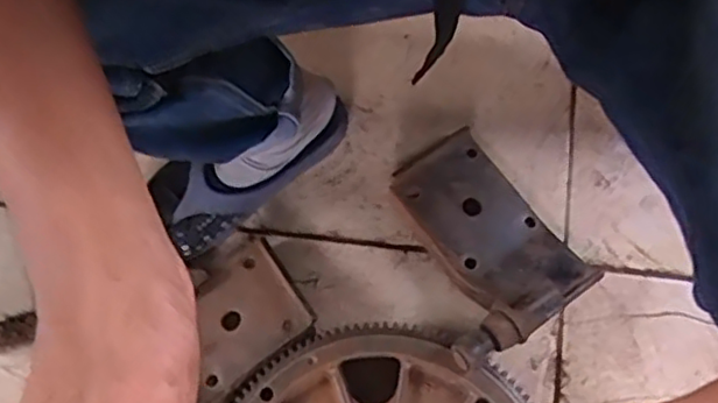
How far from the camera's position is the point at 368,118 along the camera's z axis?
2.558ft

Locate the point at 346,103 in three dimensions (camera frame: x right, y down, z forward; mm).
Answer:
(-13, -103, 774)

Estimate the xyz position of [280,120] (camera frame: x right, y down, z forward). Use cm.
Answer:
(-6.4, -6.6, 59.9)

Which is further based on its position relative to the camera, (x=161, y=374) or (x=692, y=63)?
(x=692, y=63)

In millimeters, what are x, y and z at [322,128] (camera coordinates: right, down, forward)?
(-37, -74, 745)

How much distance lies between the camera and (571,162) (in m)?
0.752

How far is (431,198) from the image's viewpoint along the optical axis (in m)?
0.735

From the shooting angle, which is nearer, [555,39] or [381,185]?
[555,39]

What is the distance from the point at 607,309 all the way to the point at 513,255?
0.347ft

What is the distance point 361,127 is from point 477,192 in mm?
141

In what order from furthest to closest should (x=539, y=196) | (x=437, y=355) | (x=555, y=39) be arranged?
1. (x=539, y=196)
2. (x=437, y=355)
3. (x=555, y=39)

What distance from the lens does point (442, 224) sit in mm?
728

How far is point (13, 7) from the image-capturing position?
0.841ft

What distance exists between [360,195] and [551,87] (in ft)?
0.756

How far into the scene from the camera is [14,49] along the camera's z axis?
246mm

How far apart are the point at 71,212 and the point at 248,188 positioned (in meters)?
0.492

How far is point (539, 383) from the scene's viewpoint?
2.299ft

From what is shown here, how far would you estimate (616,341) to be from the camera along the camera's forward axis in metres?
0.707

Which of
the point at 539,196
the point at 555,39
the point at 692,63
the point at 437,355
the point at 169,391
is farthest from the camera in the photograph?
the point at 539,196

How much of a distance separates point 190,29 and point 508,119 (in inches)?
17.99

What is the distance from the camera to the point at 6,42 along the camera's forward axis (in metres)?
0.246

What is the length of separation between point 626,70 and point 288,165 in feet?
1.206

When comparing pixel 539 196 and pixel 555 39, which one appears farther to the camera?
pixel 539 196
